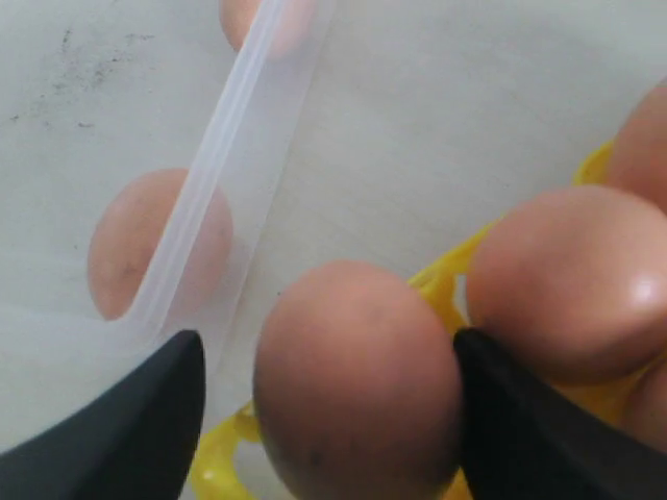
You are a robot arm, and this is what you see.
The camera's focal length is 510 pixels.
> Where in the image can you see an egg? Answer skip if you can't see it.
(354, 376)
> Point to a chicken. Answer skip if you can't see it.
skip
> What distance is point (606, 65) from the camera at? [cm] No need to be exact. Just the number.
21
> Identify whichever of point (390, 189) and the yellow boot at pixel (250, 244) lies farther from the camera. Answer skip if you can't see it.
skip
